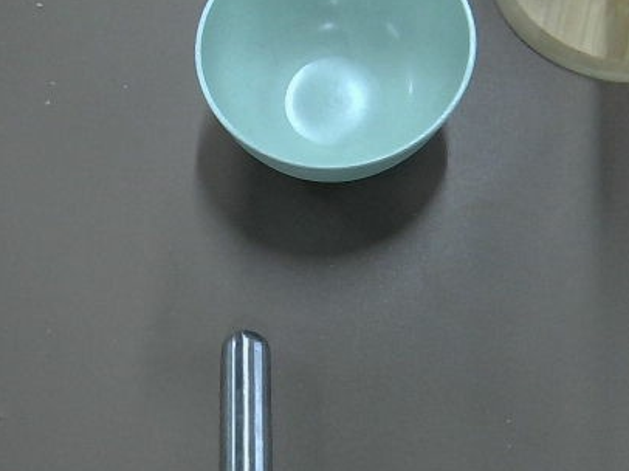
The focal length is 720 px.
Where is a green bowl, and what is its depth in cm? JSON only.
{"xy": [335, 47], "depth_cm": 39.4}
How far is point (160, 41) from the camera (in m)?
0.42
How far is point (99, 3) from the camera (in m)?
0.43
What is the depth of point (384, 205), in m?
0.38
